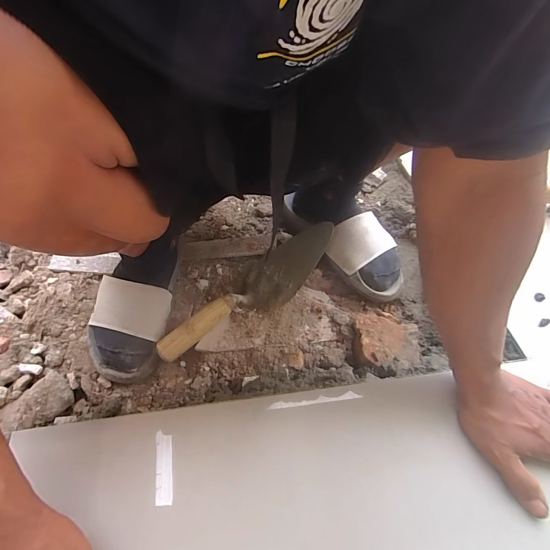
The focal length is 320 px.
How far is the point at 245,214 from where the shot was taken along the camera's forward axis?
1.995 feet

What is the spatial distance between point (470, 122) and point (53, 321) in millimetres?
519

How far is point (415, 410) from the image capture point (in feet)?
1.37

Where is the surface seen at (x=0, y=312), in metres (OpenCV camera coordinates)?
(-0.404, 0.057, 0.440)

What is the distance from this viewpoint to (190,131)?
0.825 feet

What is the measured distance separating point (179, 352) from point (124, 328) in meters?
0.08

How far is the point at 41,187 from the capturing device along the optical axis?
158 millimetres

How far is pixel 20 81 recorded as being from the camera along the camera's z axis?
12.9cm

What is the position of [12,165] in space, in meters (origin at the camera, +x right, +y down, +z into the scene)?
(-0.120, -0.049, 0.140)

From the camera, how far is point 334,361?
0.44 m

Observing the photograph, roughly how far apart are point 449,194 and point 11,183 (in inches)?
11.01

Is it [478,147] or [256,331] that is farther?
[256,331]

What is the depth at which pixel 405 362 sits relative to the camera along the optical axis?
1.380 ft

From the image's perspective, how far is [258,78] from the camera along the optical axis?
0.779ft

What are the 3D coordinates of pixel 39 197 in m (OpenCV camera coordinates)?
(-0.123, -0.040, 0.161)

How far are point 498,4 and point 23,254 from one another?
0.62 m

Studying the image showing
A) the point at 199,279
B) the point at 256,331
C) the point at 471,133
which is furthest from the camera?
the point at 199,279

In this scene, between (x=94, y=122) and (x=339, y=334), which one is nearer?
(x=94, y=122)

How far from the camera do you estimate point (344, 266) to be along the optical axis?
1.651 feet

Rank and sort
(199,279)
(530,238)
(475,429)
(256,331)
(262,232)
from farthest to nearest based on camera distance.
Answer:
(262,232) → (199,279) → (256,331) → (475,429) → (530,238)

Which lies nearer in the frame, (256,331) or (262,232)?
(256,331)

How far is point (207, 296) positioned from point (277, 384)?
192 millimetres

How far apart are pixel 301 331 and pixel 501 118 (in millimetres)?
329
